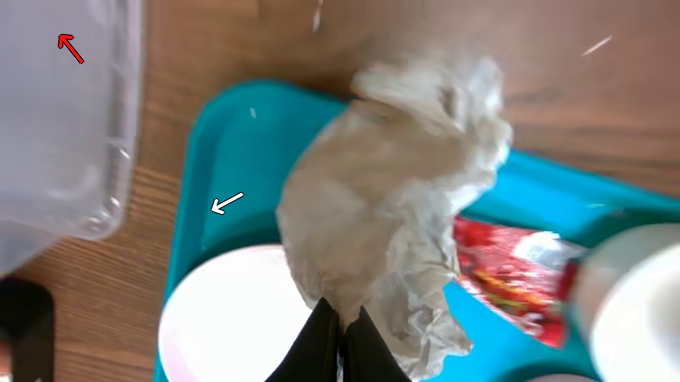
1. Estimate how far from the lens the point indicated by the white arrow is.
23.9 centimeters
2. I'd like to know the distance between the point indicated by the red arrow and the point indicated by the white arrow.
14.2 centimeters
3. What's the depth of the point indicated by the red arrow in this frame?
21.4 centimeters
